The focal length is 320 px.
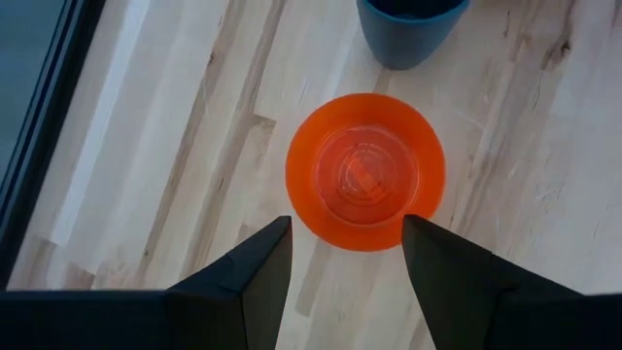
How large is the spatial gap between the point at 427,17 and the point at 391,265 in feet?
0.715

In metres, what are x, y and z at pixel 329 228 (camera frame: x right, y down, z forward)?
(0.013, 0.041, 0.255)

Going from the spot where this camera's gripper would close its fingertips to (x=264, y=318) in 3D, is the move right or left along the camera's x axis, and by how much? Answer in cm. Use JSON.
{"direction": "left", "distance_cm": 2.1}

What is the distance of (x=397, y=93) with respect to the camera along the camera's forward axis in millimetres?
278

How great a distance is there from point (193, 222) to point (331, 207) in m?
0.136

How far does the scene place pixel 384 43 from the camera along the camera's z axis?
0.725 feet

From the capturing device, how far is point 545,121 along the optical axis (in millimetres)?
256

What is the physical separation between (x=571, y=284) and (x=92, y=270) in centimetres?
43.9

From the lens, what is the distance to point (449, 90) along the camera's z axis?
27.0cm

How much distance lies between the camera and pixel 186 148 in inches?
12.21

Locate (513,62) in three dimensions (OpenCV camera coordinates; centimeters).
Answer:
(16.8, -9.8, 26.2)

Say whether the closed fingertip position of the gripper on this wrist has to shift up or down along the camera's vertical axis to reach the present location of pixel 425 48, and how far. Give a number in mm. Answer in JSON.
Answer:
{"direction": "up", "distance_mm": 111}

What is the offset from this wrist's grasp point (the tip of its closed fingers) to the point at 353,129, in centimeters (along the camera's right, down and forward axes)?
(2.5, -6.2, 16.8)

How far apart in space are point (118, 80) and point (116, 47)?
3.6 cm

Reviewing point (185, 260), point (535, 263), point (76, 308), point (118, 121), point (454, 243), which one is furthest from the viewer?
point (118, 121)

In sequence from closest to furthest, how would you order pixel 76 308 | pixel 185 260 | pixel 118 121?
1. pixel 76 308
2. pixel 185 260
3. pixel 118 121

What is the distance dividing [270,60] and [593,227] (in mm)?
307

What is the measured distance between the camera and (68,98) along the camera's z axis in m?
0.335

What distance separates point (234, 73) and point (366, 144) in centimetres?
14.6

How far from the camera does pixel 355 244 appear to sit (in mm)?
241

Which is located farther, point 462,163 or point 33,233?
point 33,233

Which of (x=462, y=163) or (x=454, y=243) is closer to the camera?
(x=454, y=243)

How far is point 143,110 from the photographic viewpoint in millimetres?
320

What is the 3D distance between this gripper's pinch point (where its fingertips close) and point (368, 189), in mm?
170

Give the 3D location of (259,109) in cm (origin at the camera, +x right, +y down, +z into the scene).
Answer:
(-5.2, -6.6, 29.9)

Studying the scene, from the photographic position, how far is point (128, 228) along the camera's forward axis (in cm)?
31.7

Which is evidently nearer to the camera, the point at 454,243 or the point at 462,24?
the point at 454,243
